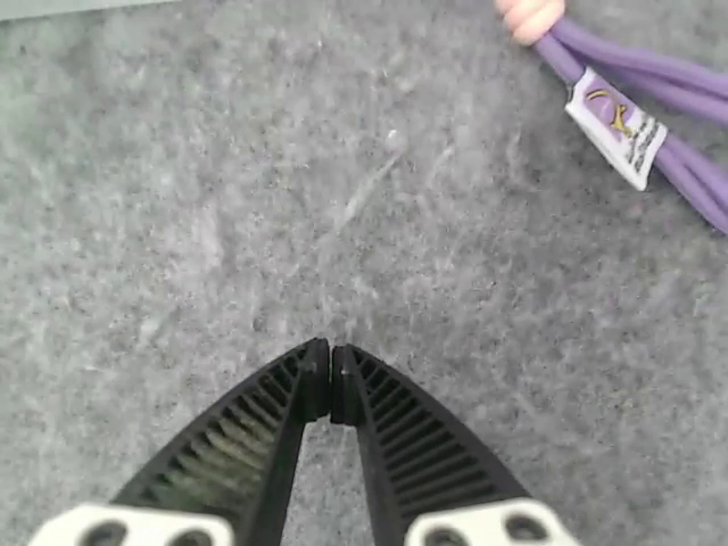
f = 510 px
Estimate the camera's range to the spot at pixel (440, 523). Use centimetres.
Around 7.6 cm.
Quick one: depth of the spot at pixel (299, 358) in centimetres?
Estimated at 12.3 cm.
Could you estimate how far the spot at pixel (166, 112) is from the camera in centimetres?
I'd say 13.7 cm.
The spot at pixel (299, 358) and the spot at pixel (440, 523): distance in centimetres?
They're about 5.7 cm apart.
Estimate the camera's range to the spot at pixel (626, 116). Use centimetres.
The depth is 13.7 cm.
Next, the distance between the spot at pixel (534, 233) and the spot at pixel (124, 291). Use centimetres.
I'd say 10.9 cm.
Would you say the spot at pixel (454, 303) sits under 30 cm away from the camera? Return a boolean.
true
